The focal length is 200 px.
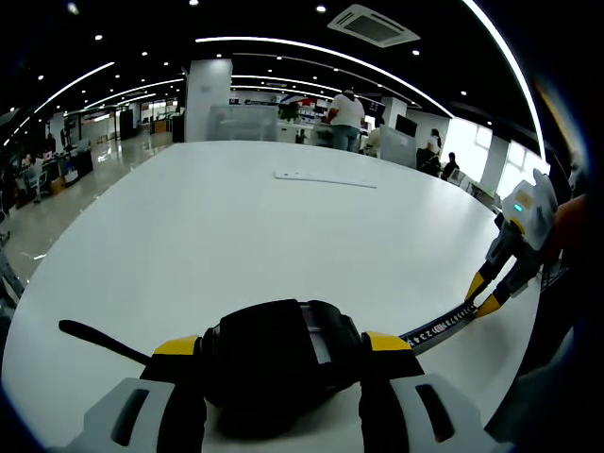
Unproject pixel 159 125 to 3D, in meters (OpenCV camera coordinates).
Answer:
(-3.760, -3.294, 4.089)

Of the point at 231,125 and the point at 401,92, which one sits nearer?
the point at 231,125

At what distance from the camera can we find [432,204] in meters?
0.543

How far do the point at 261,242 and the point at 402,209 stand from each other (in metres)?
0.369

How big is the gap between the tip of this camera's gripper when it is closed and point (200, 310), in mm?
95

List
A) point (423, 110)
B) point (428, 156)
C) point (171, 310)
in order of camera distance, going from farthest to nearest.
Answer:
1. point (423, 110)
2. point (428, 156)
3. point (171, 310)

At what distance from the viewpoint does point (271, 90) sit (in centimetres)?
517.7

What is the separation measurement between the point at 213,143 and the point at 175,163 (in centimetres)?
36.1

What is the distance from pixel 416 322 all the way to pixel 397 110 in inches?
289.75

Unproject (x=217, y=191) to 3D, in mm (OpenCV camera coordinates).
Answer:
(-144, -97, 367)

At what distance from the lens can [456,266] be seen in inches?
10.49

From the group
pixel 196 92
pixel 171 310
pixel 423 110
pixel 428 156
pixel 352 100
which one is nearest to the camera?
pixel 171 310

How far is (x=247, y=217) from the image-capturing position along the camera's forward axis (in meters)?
0.298

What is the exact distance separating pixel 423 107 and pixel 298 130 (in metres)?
4.935

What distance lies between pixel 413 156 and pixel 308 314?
194.9cm

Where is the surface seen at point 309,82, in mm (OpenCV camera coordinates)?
(593, -5127, 4998)

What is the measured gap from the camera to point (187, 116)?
372.0cm

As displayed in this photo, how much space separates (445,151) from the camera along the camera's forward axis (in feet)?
13.844

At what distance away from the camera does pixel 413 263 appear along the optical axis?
258 mm

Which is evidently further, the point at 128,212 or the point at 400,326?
the point at 128,212

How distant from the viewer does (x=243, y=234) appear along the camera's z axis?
0.261 m

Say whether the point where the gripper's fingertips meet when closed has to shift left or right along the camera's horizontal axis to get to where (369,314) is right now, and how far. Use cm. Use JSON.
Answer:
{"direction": "right", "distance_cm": 7.5}

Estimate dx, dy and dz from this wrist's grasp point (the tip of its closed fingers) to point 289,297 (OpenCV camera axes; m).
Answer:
(-0.005, -0.004, 0.071)

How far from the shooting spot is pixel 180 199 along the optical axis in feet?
1.055

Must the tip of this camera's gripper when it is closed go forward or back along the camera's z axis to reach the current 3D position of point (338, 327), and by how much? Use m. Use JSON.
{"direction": "back", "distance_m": 0.040}

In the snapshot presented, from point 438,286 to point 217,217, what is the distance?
1.119 feet

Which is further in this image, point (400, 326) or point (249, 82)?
point (249, 82)
